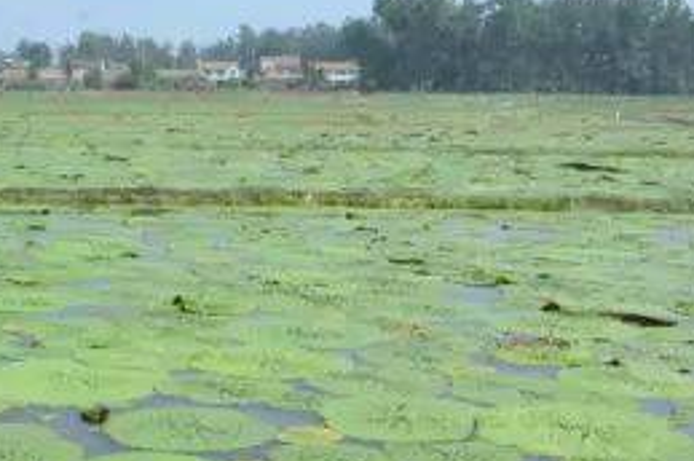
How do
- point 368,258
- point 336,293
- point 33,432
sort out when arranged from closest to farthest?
1. point 33,432
2. point 336,293
3. point 368,258

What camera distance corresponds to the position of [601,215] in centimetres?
1216

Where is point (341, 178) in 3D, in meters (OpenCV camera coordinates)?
(-0.08, -0.60, 15.07)

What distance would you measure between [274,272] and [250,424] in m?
3.55

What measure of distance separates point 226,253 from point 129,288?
5.75 feet

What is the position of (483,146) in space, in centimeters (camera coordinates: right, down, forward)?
(225, -140, 2231)

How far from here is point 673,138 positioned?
27693 mm

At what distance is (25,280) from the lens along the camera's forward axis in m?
7.22

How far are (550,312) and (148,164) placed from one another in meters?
10.5

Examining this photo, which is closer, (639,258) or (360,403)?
(360,403)

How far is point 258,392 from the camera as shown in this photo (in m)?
4.87

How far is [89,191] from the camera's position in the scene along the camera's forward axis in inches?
489

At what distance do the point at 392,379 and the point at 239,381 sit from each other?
0.62m

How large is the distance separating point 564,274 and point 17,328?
12.3ft

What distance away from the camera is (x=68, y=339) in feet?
18.6

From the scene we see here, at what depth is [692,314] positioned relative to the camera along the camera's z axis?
6.98m

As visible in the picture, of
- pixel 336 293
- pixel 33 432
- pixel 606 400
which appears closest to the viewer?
pixel 33 432

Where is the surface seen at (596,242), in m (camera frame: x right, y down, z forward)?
(1.85, 0.10, 10.05)

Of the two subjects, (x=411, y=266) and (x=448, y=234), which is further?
(x=448, y=234)

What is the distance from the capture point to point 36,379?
191 inches

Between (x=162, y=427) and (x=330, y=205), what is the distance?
820 centimetres

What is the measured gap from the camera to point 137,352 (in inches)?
214
